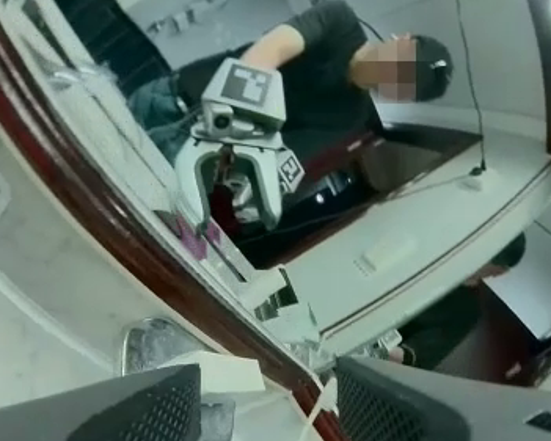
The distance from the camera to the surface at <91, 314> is 14 centimetres.
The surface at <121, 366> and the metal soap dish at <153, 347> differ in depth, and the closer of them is the surface at <121, 366>.
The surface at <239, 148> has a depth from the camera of 26 centimetres.
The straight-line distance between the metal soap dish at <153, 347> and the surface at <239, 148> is 21 centimetres.
